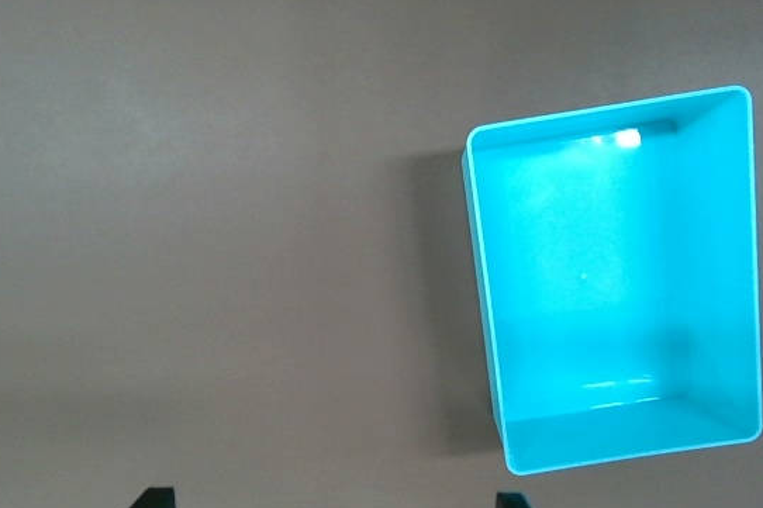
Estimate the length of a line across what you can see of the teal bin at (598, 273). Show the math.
Physical span ~ 32.1 cm
Edge pixels: (603, 108), (648, 455)
Span in pixels = sqrt((648 - 603)**2 + (455 - 108)**2) = 350 px
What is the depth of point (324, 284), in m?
0.584
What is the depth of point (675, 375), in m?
0.598
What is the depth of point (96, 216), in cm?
57.3
